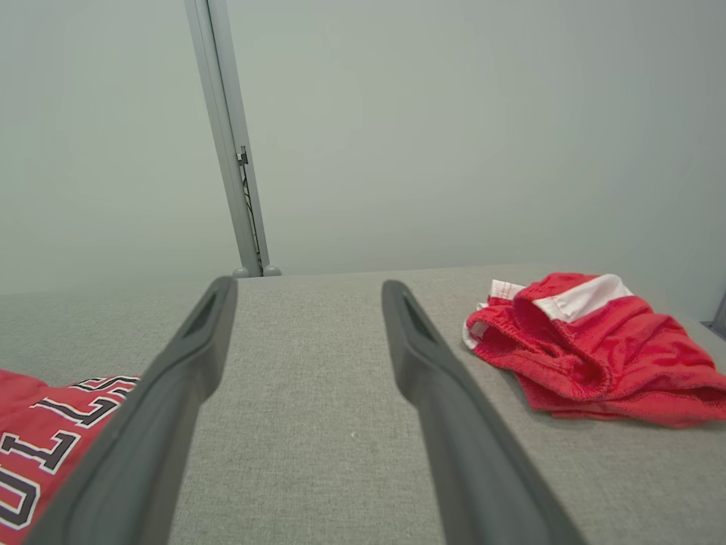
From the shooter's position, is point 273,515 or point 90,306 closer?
point 273,515

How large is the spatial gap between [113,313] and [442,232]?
0.594 meters

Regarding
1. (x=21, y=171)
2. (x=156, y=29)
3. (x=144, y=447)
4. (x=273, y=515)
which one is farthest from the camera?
(x=21, y=171)

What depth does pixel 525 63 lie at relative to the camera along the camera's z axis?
63.3cm

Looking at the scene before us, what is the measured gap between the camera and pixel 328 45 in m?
0.611

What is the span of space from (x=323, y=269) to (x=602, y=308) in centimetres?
55.1

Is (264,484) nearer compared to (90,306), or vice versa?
(264,484)

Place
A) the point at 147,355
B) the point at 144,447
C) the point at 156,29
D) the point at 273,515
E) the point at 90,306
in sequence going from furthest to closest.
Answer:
the point at 156,29 > the point at 90,306 > the point at 147,355 > the point at 273,515 > the point at 144,447

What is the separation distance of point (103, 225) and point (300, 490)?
2.516 ft

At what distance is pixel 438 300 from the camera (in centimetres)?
42.4

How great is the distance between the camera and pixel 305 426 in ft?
0.896

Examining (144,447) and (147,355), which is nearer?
(144,447)

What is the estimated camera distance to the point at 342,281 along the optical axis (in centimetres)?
48.5

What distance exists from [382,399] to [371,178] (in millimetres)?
505

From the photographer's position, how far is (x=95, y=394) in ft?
0.829

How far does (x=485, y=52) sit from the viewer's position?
0.625 meters

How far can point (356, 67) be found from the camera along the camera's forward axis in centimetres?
62.8

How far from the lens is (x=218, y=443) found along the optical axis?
0.854 feet

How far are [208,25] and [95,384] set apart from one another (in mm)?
604

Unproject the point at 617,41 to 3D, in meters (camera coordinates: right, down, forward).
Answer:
(0.403, -0.368, 0.622)

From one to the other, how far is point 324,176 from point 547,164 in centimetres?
40.5

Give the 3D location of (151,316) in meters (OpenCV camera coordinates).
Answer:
(-0.254, 0.053, 0.418)

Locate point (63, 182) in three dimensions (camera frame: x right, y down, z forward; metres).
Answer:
(-0.626, -0.190, 0.691)
